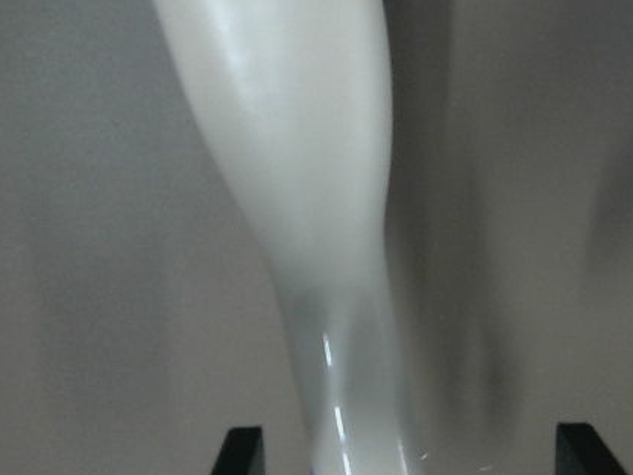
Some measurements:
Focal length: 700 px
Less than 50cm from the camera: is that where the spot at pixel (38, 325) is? yes
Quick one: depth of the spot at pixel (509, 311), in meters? It's roughly 0.214m from the lens.
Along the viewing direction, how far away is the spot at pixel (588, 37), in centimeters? Estimated at 17.1cm.
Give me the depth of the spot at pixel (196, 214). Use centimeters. 19.5cm.
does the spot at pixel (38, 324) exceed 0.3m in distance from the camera no
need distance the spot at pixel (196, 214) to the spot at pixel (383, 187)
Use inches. I'd say 2.9in.
